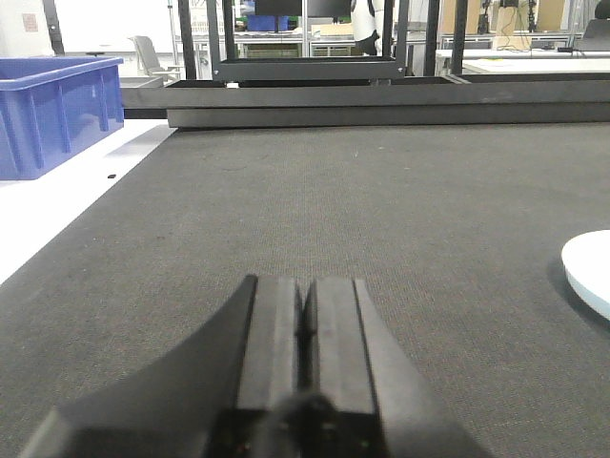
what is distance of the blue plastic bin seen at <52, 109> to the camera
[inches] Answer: 33.1 in
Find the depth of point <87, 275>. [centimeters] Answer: 43.1 cm
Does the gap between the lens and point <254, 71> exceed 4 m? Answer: No
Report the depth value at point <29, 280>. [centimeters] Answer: 42.7 cm
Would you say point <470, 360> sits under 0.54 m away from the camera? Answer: Yes
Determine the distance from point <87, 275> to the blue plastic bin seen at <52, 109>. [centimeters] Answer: 52.9 cm
